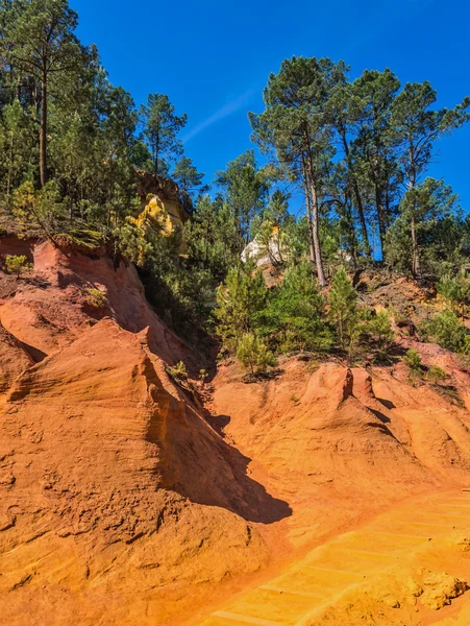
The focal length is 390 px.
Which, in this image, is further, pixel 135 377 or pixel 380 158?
pixel 380 158

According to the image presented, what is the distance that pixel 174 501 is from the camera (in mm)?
7121

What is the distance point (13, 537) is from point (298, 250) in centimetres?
2816

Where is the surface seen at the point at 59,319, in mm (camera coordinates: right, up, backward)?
(-4938, -191, -10961)

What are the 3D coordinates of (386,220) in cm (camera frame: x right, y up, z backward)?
(1330, 812, -3422)

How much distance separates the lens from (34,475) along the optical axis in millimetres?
6328

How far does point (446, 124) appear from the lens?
94.5 feet

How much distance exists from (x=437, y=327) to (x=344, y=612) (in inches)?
795

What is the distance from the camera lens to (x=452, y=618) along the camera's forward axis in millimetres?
4484

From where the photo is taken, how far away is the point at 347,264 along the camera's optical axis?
30.0 metres

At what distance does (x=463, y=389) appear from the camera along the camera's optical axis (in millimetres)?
18062

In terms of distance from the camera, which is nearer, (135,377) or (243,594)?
(243,594)

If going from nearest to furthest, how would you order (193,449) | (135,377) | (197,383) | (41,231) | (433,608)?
(433,608), (135,377), (193,449), (41,231), (197,383)

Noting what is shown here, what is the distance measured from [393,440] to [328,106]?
22.8 metres

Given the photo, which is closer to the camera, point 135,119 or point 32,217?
point 32,217

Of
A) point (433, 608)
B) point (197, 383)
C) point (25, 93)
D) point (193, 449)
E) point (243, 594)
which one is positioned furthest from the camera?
point (25, 93)

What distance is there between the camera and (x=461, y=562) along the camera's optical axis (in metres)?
6.17

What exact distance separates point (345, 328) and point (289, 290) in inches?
140

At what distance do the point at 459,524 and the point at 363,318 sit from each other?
42.6 feet

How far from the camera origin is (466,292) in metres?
25.8

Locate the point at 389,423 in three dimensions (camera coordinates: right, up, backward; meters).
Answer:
(5.66, -4.04, -14.27)

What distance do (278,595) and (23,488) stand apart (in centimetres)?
425

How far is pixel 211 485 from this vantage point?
339 inches
